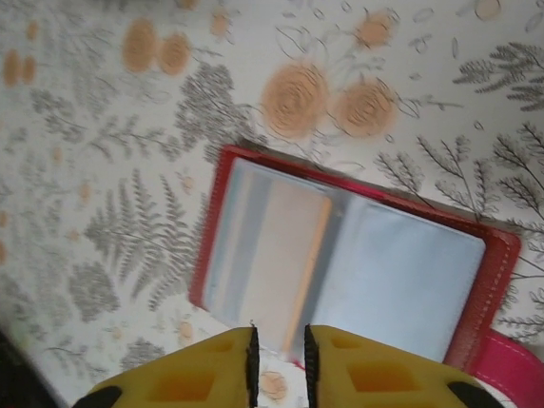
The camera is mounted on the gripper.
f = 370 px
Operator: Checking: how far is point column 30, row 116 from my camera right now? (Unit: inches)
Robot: roughly 14.7 inches
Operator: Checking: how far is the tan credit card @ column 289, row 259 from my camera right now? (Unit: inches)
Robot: roughly 7.7 inches
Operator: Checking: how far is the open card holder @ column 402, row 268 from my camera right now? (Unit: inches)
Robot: roughly 6.5 inches
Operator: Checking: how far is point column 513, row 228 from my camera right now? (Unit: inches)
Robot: roughly 5.8 inches
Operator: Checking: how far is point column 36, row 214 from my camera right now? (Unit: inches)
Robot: roughly 14.5 inches
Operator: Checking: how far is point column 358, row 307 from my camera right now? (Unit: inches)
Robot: roughly 7.0 inches
